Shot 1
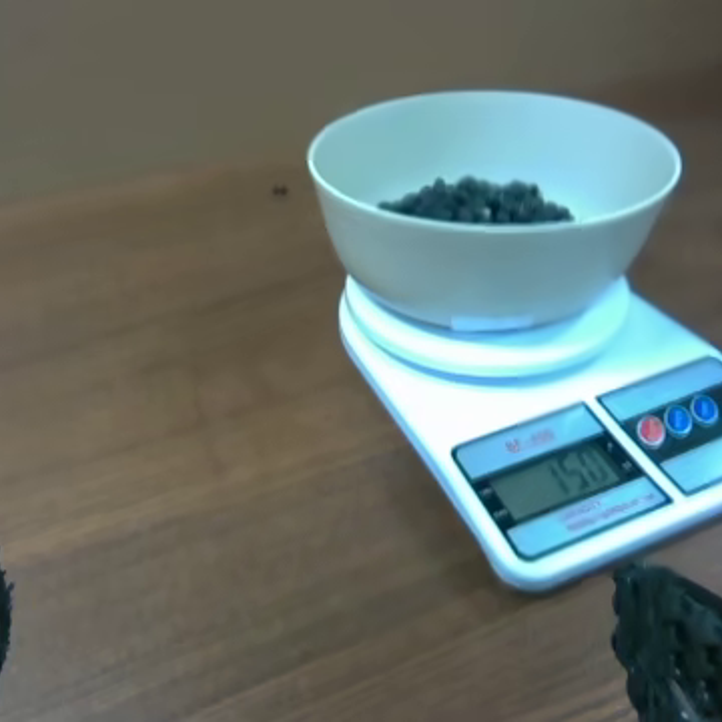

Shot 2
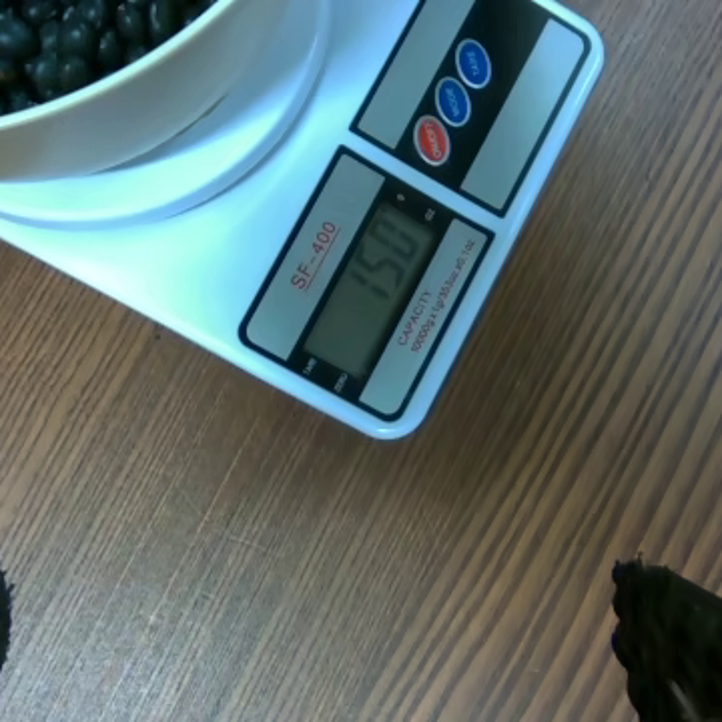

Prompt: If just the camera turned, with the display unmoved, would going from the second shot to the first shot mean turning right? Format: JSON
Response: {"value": "no"}

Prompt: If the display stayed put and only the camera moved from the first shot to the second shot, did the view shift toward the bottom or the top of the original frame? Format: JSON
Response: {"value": "the bottom"}

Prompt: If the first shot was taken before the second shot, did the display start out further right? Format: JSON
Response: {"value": "yes"}

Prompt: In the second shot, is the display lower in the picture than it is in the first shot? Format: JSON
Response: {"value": "no"}

